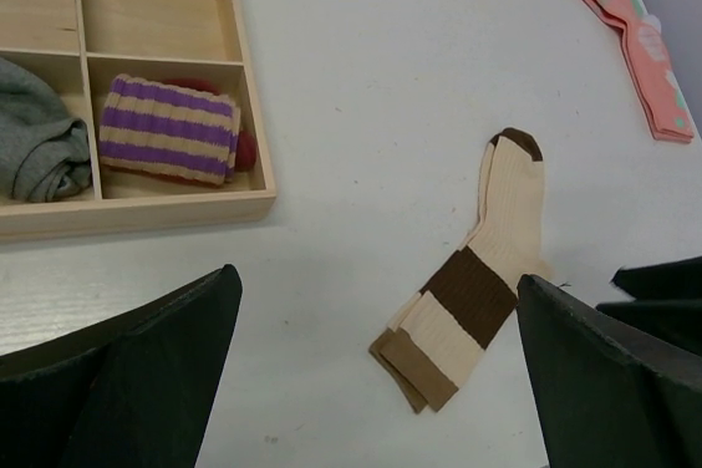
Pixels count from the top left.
Determine how far the end effector tips are from the wooden tray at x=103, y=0. [inches] Digits only. 15.6
